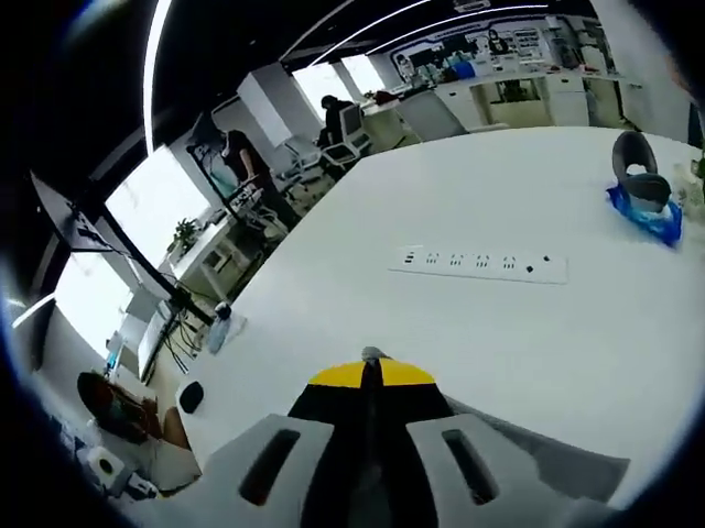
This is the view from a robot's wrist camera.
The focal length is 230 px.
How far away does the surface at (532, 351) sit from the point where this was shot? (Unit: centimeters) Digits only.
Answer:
19.0
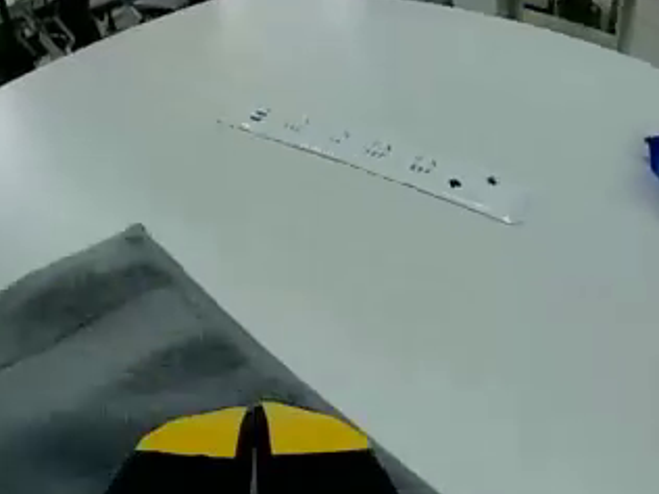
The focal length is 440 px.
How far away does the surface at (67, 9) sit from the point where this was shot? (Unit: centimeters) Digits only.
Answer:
179.2
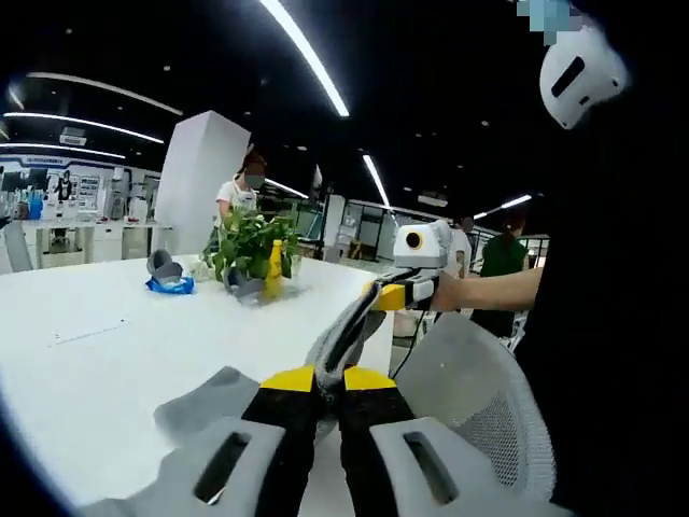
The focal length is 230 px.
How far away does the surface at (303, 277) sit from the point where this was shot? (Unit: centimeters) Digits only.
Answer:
123.3
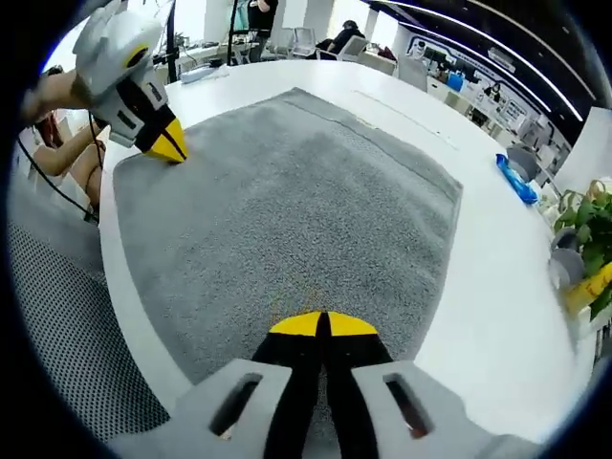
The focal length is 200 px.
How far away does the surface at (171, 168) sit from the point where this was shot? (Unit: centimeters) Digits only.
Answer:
17.4
